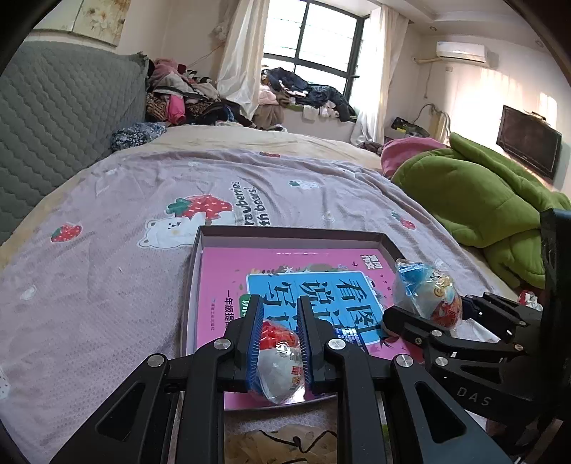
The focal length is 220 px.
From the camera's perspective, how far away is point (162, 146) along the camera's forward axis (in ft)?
2.441

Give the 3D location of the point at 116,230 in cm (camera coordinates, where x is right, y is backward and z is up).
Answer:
(-26.6, -27.9, 2.3)

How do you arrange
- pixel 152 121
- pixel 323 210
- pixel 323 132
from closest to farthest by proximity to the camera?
pixel 323 210, pixel 152 121, pixel 323 132

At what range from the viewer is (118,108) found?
0.706 metres

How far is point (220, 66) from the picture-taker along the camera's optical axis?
1.615 meters

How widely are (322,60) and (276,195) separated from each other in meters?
3.308

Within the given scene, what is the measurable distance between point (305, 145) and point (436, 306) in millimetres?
1088

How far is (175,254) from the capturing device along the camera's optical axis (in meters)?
0.270

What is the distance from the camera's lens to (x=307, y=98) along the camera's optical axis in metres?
2.245

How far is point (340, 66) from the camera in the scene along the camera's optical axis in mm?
2459

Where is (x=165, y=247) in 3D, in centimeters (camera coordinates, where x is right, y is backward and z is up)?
(-16.3, -27.7, -0.3)

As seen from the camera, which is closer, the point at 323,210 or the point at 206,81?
the point at 323,210

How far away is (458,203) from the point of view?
49.3 centimetres

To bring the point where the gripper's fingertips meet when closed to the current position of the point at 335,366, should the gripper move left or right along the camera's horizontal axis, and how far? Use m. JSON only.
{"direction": "right", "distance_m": 0.020}

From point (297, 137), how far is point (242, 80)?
1174 millimetres

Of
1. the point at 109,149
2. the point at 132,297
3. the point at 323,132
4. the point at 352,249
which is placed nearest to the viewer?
the point at 132,297

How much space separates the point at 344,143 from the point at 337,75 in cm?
223.6

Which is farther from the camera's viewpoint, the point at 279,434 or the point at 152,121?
the point at 152,121

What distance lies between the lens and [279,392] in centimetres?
13.8

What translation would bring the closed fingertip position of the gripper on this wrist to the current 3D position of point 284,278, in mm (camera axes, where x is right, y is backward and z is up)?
(4, -144, -8)

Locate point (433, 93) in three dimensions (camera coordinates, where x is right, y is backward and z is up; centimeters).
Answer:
(209.5, -196.4, 209.9)

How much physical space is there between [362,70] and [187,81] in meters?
2.434

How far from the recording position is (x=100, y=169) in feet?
1.476

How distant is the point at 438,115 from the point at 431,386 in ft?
11.840

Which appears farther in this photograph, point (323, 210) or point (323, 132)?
point (323, 132)

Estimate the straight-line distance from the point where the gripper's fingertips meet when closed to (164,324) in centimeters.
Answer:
14.0

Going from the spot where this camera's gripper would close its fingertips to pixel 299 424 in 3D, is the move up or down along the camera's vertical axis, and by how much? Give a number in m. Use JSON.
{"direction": "down", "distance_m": 0.110}
